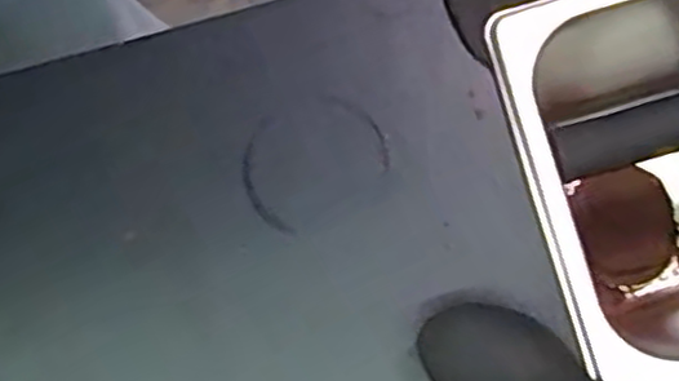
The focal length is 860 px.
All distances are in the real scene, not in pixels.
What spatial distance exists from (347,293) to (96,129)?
130 millimetres

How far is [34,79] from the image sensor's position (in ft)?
1.27

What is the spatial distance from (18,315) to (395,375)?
0.16 meters

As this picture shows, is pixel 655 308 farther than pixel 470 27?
Yes

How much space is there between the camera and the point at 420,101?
14.67 inches

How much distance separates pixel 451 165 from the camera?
0.37 metres

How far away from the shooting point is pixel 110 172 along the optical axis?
15.08 inches

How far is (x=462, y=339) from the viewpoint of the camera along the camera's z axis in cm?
32.0

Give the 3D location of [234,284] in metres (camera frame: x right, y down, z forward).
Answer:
(-0.044, 0.040, 0.373)

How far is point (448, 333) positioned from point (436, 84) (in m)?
0.11

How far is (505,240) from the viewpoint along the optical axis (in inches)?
14.12

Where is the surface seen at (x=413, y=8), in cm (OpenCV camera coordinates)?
(3.3, -8.1, 38.0)

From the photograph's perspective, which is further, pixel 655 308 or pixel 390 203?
pixel 655 308

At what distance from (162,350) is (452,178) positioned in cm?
14.0

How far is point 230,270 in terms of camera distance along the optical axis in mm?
374

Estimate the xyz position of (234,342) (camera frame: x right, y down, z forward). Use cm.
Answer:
(-4.3, 6.3, 36.8)

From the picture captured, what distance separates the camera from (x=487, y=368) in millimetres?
325

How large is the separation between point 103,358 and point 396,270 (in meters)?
0.13

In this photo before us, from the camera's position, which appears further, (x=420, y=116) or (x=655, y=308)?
(x=655, y=308)

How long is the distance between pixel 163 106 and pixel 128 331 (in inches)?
3.80

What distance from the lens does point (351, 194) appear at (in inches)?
14.66
